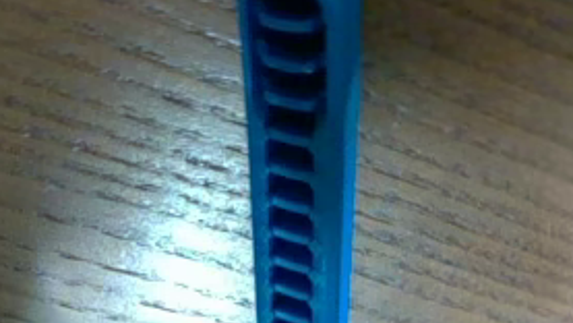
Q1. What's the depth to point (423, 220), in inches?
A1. 3.6 in

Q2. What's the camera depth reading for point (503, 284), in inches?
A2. 3.9 in

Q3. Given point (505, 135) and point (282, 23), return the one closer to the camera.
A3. Point (282, 23)

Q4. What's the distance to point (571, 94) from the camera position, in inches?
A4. 3.2 in

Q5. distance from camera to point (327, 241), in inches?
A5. 3.2 in

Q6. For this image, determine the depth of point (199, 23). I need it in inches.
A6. 2.9 in

